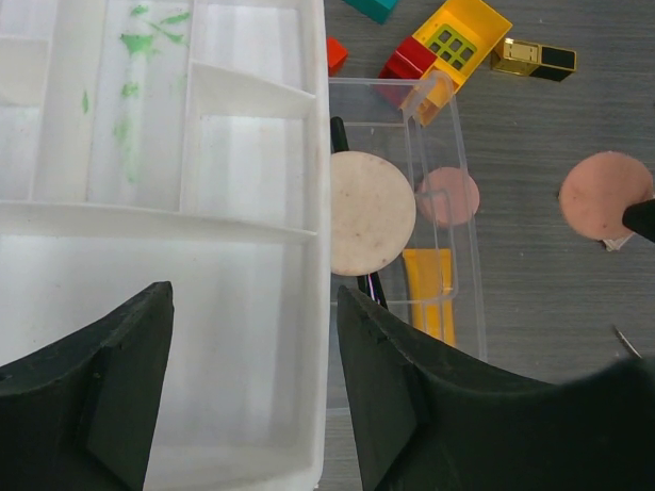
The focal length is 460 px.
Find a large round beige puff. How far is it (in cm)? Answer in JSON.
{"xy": [372, 187], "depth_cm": 32.3}
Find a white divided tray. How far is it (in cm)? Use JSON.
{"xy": [80, 154], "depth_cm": 19.9}
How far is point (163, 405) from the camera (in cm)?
19.3
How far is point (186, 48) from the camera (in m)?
0.219
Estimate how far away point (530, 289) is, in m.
0.423
